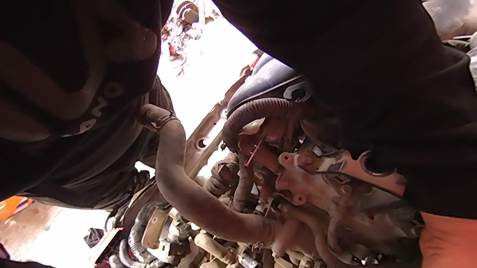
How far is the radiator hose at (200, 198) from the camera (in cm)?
35.6
